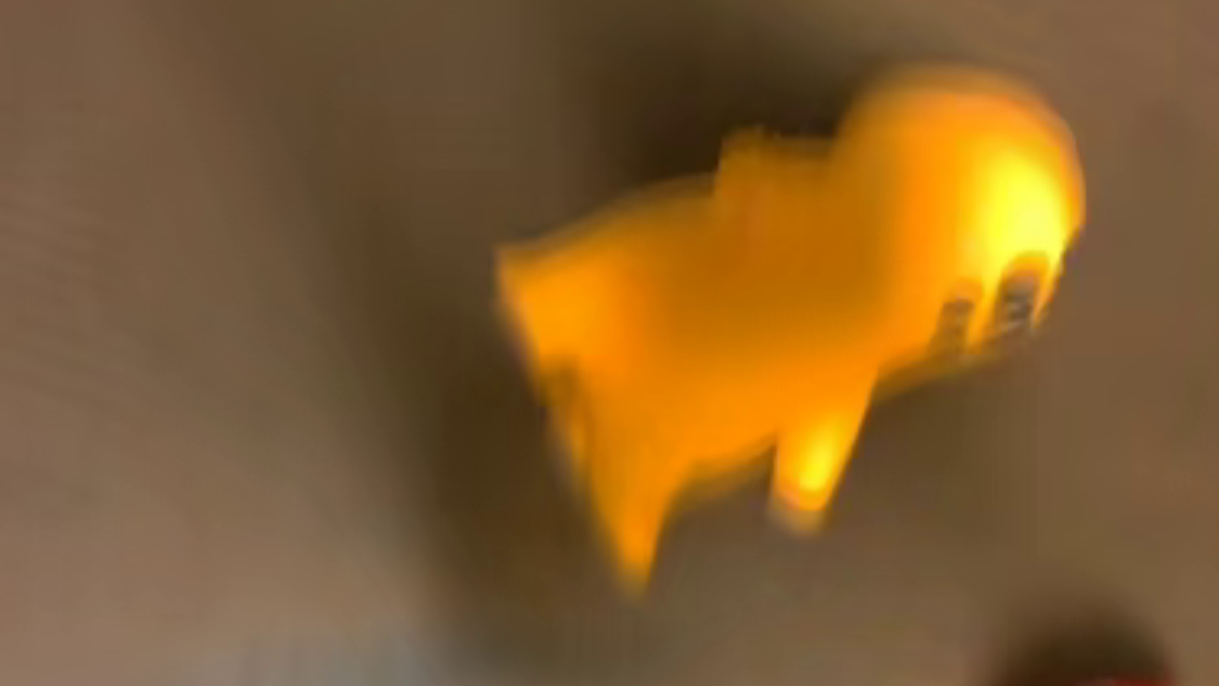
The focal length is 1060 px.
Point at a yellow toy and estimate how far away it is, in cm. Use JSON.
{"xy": [824, 271], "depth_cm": 22.0}
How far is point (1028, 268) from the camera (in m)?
0.23
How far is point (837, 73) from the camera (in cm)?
29.6
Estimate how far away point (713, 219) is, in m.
0.22
